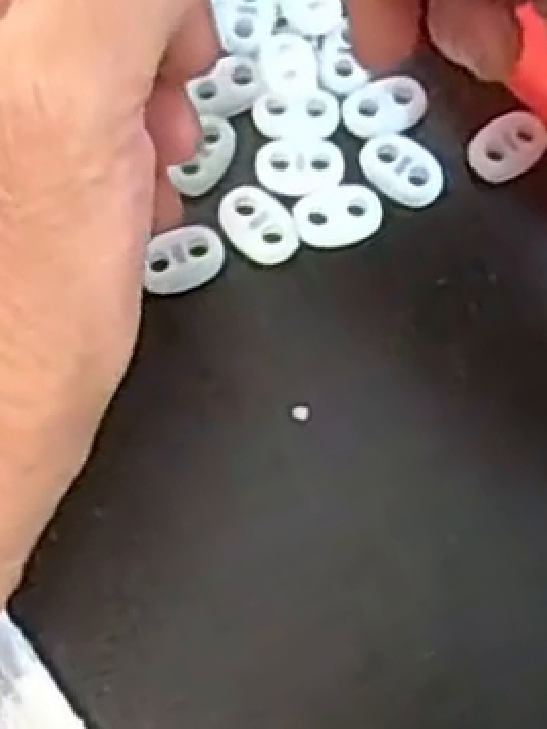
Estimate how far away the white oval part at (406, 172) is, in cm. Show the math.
Edges: (361, 170), (443, 171)
Actual size: about 2.1 cm
Size in the image = sqrt((443 - 361)^2 + (171 - 170)^2) = 82 px
Focal length: about 1250 px
Depth = focal length * actual size / size in the image = 1250 * 2.1 / 82 = 32.0 cm
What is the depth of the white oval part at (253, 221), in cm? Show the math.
Edges: (219, 226), (295, 226)
Actual size: about 1.9 cm
Size in the image = 295 - 219 = 76 px
Depth = focal length * actual size / size in the image = 1250 * 1.9 / 76 = 31.2 cm
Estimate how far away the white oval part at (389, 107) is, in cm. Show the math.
Edges: (341, 107), (427, 107)
Actual size: about 2.3 cm
Size in the image = 427 - 341 = 86 px
Depth = focal length * actual size / size in the image = 1250 * 2.3 / 86 = 33.4 cm
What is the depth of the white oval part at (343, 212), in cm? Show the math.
Edges: (293, 216), (383, 216)
Actual size: about 2.3 cm
Size in the image = 383 - 293 = 90 px
Depth = focal length * actual size / size in the image = 1250 * 2.3 / 90 = 31.9 cm
